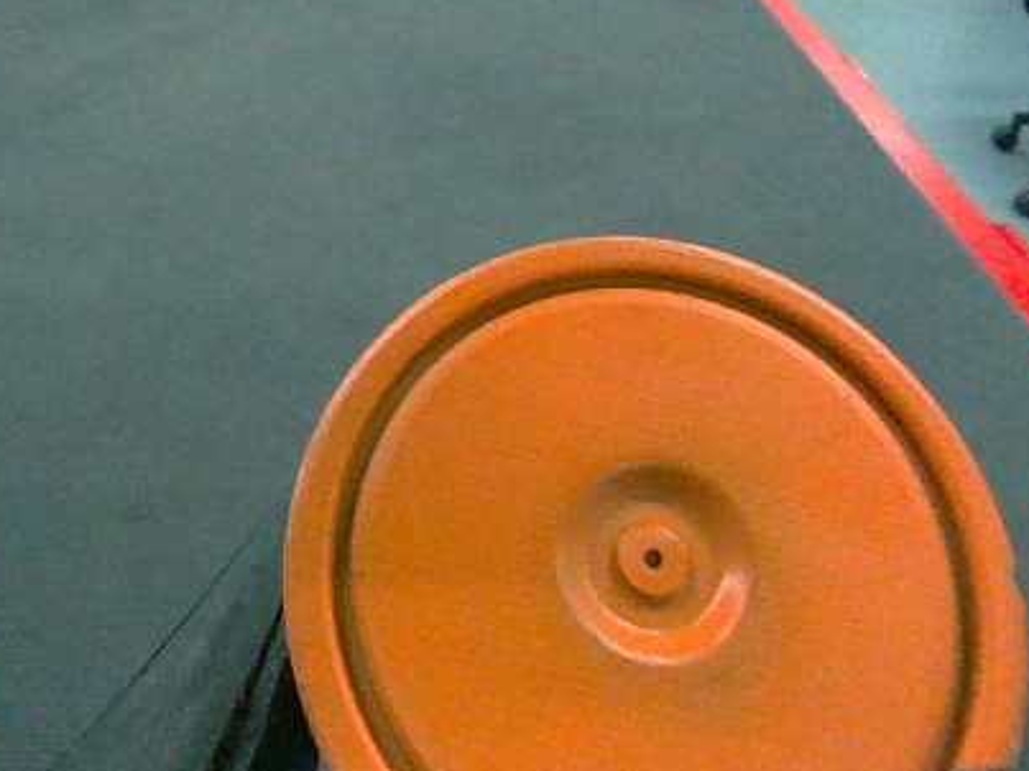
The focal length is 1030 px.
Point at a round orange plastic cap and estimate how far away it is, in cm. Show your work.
Position in the image: (649, 575)
Edges: (287, 553), (1009, 553)
Size in the image = 1009 − 287 = 722 px
Real size ≈ 4.7 cm
Distance from the camera = focal length × real size ÷ size in the image = 1030 × 4.7 ÷ 722 = 6.7 cm
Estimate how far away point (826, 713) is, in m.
0.07
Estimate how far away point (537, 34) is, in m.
0.84
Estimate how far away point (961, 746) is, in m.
0.06
